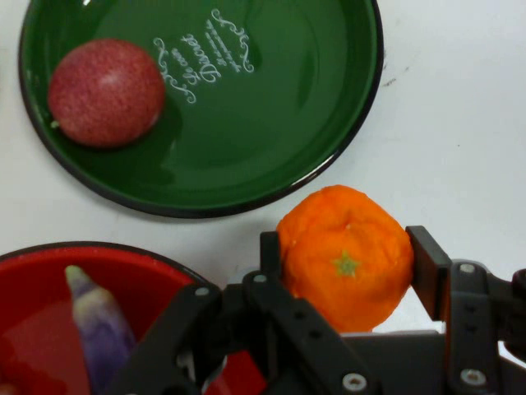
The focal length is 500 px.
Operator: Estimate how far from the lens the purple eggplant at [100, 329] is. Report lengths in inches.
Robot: 10.0 inches.
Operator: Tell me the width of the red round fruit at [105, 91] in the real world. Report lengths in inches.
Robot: 2.5 inches.
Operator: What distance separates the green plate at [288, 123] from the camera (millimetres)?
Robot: 316 millimetres.
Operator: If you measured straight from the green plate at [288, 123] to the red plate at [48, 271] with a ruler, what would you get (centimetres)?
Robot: 16.4 centimetres.
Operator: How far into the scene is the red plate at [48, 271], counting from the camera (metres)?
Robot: 0.269 metres.
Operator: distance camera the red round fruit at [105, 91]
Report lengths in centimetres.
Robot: 26.9 centimetres.
